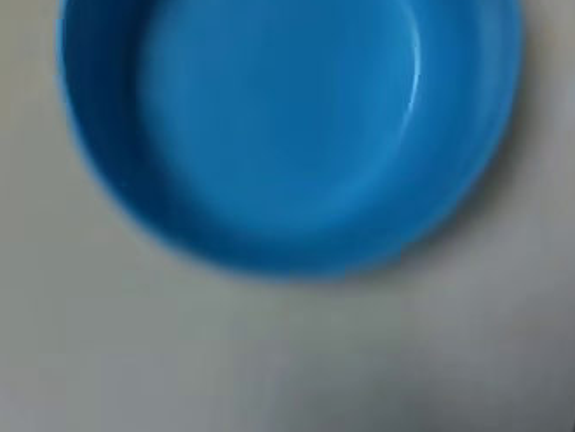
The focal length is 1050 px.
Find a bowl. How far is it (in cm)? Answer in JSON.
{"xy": [291, 21], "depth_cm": 29.9}
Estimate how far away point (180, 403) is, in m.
0.309
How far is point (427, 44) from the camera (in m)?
0.297
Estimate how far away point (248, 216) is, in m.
0.296
